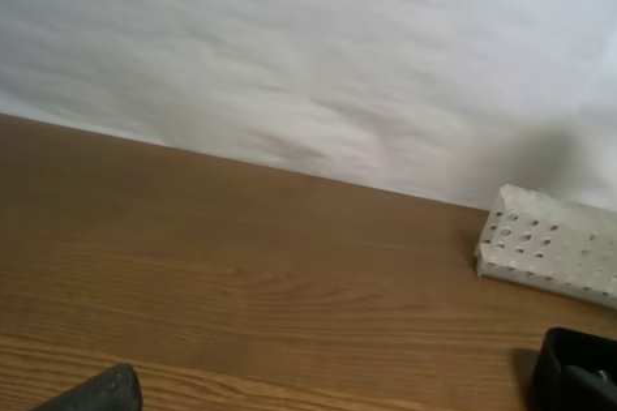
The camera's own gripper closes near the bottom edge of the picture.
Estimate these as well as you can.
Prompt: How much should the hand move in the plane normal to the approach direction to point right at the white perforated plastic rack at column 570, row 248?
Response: right by 22.8 cm; down by 14.6 cm

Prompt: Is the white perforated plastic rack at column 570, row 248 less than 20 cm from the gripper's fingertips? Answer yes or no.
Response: no

